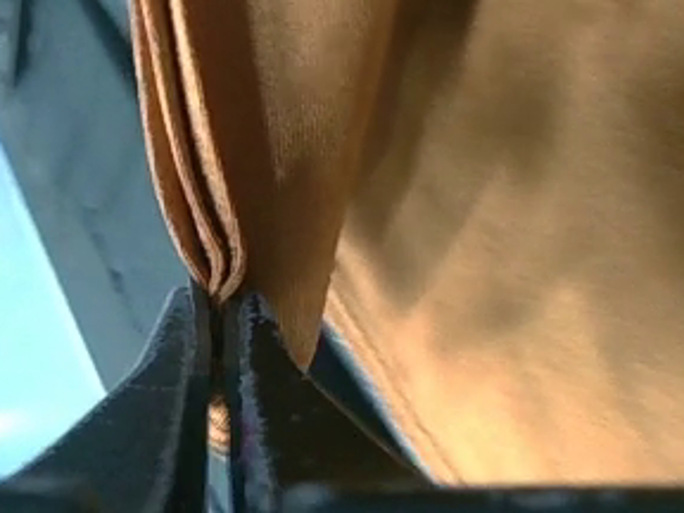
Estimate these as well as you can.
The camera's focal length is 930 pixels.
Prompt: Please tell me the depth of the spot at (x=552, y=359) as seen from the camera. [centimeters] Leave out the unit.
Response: 14.9

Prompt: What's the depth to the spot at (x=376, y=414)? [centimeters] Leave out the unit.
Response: 19.4

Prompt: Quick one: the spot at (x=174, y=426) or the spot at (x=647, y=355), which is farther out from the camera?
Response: spot at (x=647, y=355)

